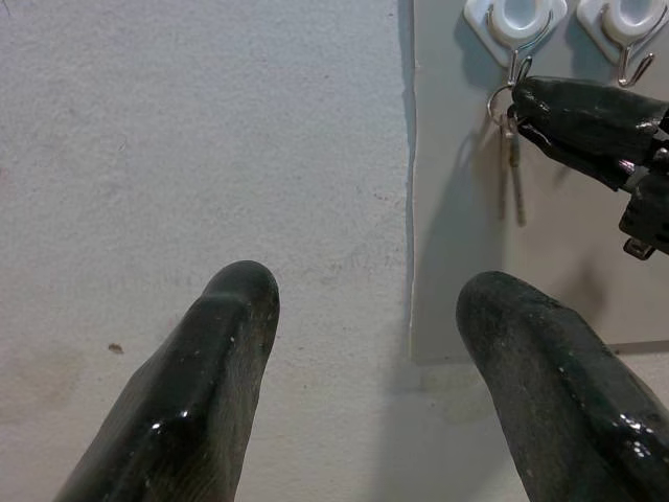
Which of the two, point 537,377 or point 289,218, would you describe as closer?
point 537,377

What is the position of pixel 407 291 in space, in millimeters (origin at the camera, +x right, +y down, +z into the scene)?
(44, 26, 280)

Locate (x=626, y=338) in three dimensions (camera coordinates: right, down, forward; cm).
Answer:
(20.3, 6.2, 30.3)

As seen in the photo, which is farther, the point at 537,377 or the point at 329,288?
the point at 329,288

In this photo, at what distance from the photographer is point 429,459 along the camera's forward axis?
0.334 m

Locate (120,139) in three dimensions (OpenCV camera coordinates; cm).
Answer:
(-12.0, -6.1, 23.5)

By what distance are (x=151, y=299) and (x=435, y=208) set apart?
186 millimetres

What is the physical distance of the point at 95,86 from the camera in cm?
22.5

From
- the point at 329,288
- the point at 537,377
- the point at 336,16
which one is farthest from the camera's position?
the point at 329,288

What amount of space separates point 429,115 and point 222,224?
0.444 ft

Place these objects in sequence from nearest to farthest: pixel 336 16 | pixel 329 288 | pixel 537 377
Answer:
pixel 537 377 < pixel 336 16 < pixel 329 288

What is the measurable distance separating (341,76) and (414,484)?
12.05 inches

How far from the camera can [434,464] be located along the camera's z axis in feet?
1.102

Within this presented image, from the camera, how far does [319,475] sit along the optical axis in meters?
0.329

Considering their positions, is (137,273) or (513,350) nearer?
(513,350)

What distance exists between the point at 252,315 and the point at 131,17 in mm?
210

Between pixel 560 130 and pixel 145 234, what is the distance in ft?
0.748

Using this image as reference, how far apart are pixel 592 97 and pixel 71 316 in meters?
0.311

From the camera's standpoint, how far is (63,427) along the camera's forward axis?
29.8 cm

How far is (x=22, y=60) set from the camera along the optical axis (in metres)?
0.218

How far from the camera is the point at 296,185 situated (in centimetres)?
25.2

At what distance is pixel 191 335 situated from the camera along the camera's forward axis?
68 mm

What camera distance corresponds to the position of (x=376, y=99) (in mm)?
240
